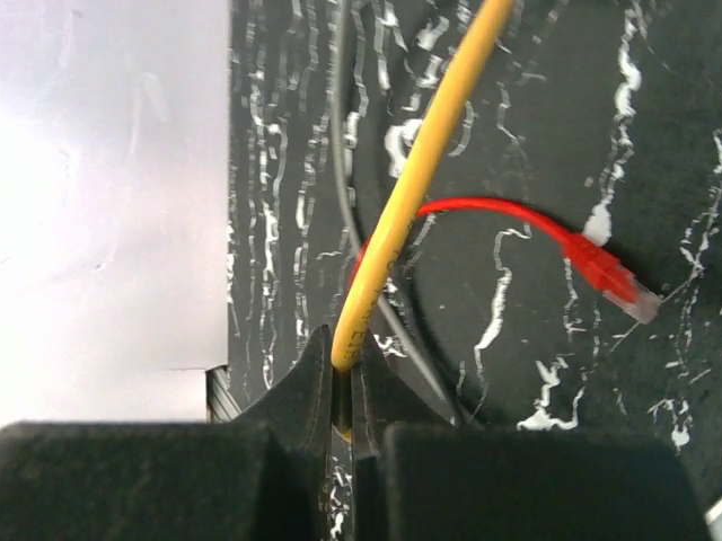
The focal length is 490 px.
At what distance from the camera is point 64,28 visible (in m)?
0.40

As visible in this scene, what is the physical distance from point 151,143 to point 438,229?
0.34 metres

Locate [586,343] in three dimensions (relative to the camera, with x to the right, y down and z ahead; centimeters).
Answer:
(9.8, 3.2, 21.5)

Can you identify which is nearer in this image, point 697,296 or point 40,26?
point 697,296

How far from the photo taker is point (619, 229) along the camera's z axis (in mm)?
196

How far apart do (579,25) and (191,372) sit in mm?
580

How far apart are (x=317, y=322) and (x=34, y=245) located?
0.952 feet

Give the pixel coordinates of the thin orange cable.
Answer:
(413, 182)

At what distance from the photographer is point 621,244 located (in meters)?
0.20

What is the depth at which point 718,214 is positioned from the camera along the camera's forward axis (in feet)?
0.55

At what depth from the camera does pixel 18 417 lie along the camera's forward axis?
1.698 ft

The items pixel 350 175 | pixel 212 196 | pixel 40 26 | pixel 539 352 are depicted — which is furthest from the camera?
pixel 212 196

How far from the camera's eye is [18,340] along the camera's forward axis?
0.48 metres

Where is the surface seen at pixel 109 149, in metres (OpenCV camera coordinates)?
(-0.240, -0.116, 0.460)

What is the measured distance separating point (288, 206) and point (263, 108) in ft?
0.29

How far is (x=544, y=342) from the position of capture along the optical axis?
23.1 centimetres

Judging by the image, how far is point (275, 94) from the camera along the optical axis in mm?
400

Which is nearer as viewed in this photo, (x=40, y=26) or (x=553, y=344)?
(x=553, y=344)
